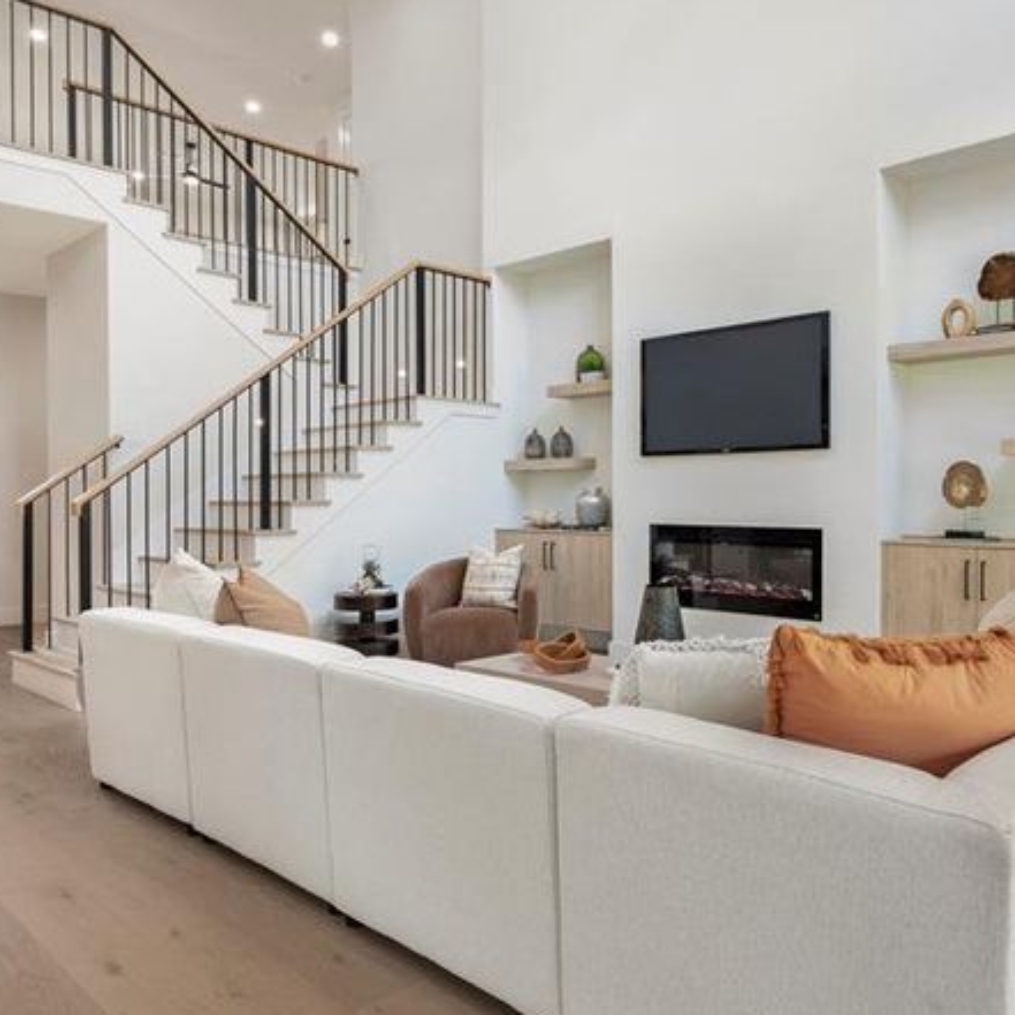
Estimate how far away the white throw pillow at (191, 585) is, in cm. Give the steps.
Edge pixels: (151, 576), (222, 591)
True span ≈ 30.2 cm
Span in pixels = √((222 - 151)² + (591 - 576)²) = 73 px
Focal length ≈ 930 px
Distance = focal length · true span / span in pixels = 930 · 30.2 / 73 = 384.7 cm
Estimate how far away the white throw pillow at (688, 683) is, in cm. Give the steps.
Edge pixels: (612, 677), (765, 684)
True span ≈ 30.2 cm
Span in pixels = √((765 - 612)² + (684 - 677)²) = 153 px
Distance = focal length · true span / span in pixels = 930 · 30.2 / 153 = 183.6 cm
